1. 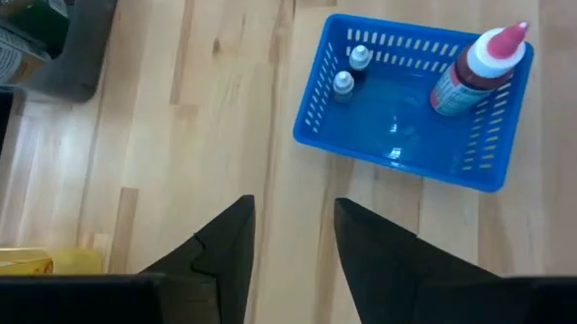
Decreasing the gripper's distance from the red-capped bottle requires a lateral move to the right.
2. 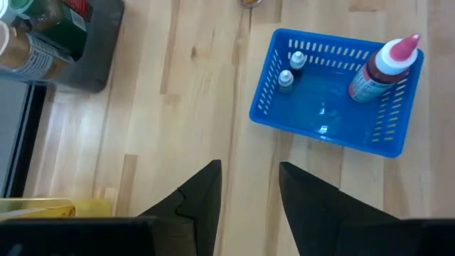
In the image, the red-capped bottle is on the right.
